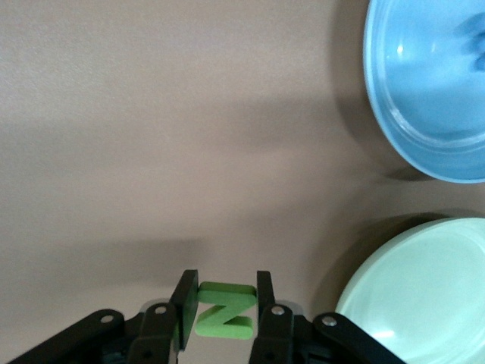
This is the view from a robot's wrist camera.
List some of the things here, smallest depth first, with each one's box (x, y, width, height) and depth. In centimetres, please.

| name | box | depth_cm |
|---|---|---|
| blue bowl | [364, 0, 121, 183] | 19.8 |
| light green bowl | [336, 218, 149, 146] | 25.6 |

